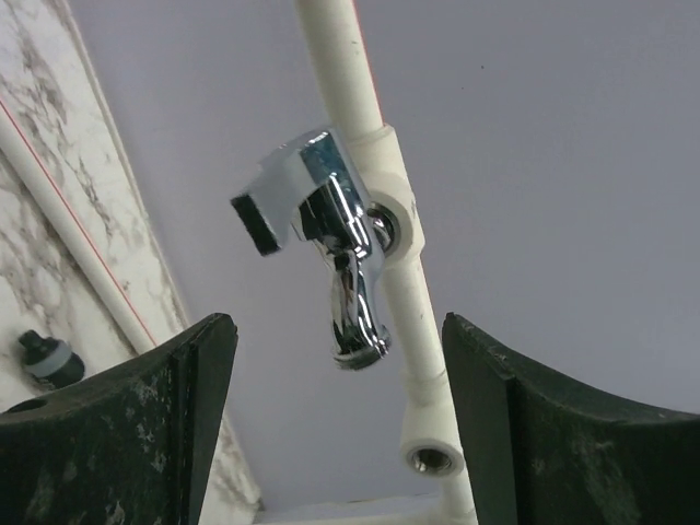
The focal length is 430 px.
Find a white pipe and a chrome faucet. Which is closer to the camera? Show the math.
White pipe: at (20, 153), depth ≈ 42.9 cm
Chrome faucet: at (310, 188), depth ≈ 12.4 cm
Comparison: 12.4 < 42.9
Closer to the camera: chrome faucet
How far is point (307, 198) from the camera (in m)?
0.129
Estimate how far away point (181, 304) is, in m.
0.656
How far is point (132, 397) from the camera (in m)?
0.081
